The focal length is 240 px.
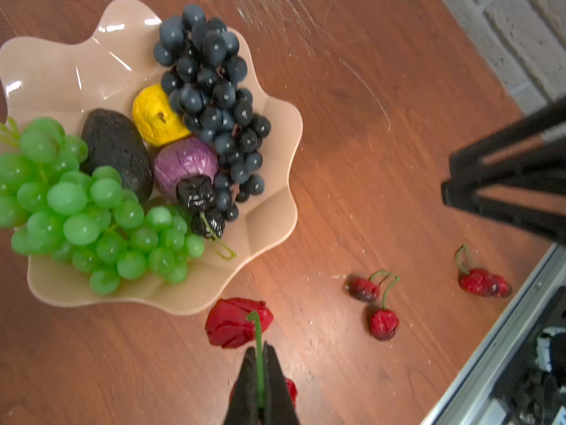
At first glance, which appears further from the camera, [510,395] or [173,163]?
[510,395]

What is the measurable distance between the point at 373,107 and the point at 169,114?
28.1 cm

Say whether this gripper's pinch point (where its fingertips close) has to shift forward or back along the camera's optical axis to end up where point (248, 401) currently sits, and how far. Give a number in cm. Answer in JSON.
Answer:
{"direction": "back", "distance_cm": 2.8}

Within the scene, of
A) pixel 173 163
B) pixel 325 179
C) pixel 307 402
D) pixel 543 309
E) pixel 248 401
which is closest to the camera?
pixel 248 401

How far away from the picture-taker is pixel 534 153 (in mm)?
125

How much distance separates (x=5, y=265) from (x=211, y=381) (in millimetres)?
208

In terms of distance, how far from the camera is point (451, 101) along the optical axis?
16.21 inches

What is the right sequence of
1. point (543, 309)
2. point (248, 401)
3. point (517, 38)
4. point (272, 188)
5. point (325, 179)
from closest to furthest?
1. point (248, 401)
2. point (272, 188)
3. point (325, 179)
4. point (543, 309)
5. point (517, 38)

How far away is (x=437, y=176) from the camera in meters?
0.365

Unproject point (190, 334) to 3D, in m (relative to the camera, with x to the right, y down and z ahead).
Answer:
(-0.090, 0.111, 0.220)

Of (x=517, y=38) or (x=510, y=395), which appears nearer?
(x=510, y=395)

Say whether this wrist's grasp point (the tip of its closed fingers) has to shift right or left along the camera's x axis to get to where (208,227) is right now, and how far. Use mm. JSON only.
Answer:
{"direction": "left", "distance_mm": 55}

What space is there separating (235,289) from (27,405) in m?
0.189

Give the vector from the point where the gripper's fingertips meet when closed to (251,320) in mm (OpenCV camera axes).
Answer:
(-5, -8, 15)

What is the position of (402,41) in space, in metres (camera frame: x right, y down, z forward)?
(0.187, -0.253, 0.407)

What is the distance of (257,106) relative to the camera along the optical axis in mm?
246

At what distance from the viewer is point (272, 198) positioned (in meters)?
0.221

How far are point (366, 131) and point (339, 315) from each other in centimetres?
22.9

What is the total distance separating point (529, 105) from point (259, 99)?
20.23 inches

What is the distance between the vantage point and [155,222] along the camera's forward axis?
17.1 cm

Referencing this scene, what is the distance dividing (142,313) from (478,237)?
439 millimetres

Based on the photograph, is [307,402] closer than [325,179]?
Yes

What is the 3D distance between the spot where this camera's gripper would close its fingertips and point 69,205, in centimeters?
13.5

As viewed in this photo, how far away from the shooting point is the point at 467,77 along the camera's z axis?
0.437m

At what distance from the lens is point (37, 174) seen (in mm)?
133

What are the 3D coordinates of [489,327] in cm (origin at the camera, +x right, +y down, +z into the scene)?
(26.9, 14.2, 33.6)

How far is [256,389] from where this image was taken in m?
0.071
